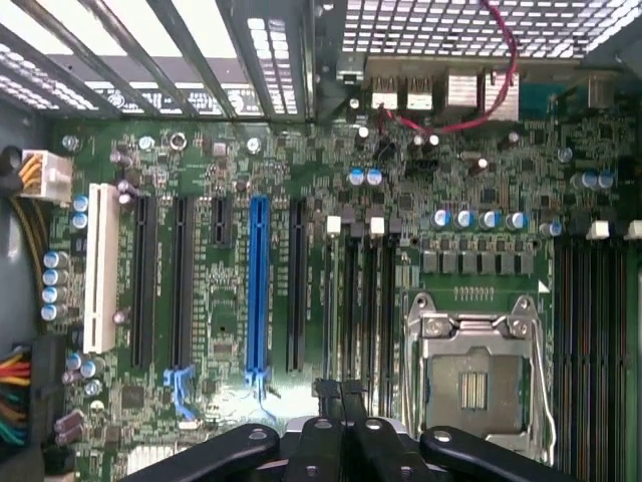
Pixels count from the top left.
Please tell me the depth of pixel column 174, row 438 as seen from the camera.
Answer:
About 21.3 centimeters
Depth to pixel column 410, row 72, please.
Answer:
About 19.7 centimeters
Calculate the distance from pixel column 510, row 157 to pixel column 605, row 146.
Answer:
About 5.5 centimeters
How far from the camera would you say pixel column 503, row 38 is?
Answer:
About 16.7 centimeters
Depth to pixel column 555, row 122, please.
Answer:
About 22.1 centimeters
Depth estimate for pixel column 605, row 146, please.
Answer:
About 22.1 centimeters
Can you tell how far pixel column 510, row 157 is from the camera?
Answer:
About 22.0 centimeters
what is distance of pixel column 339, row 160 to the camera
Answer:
About 21.9 centimeters
